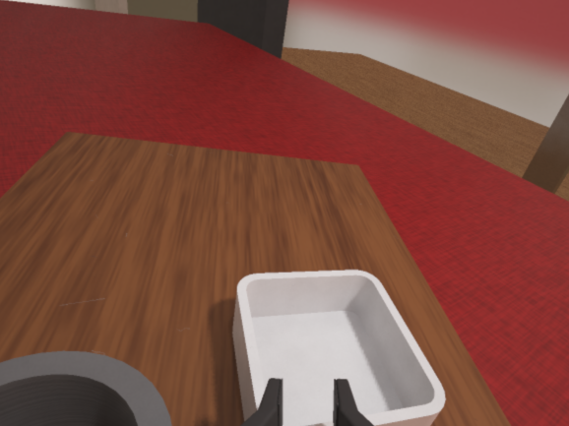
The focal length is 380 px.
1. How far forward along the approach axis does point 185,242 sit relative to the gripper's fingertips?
About 6.5 inches
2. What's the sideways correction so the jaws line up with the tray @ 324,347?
0.4 inches to the right
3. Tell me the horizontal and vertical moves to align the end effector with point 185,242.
4.0 inches to the left; 1.0 inches up
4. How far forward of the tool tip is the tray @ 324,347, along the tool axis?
About 3.4 inches
